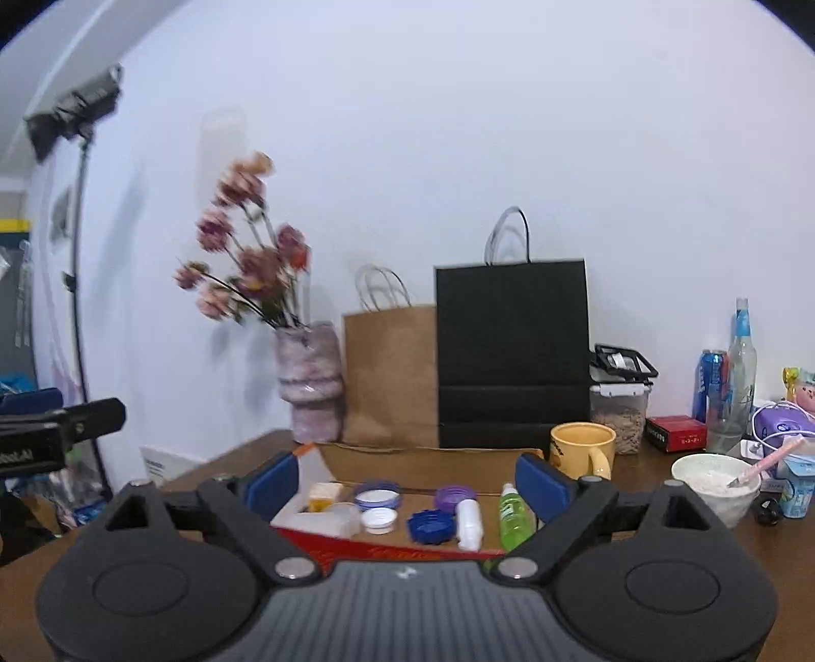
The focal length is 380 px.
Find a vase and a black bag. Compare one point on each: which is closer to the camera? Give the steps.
Vase: at (311, 382), depth ~ 71.4 cm
Black bag: at (512, 357), depth ~ 58.6 cm
Compare the depths: 58.6 < 71.4
Closer: black bag
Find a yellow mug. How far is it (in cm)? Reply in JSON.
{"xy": [581, 448], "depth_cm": 44.4}
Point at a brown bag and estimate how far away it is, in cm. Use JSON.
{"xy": [390, 377], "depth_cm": 70.4}
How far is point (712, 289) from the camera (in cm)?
54.0
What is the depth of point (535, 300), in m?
0.56
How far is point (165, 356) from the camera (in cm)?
102.3
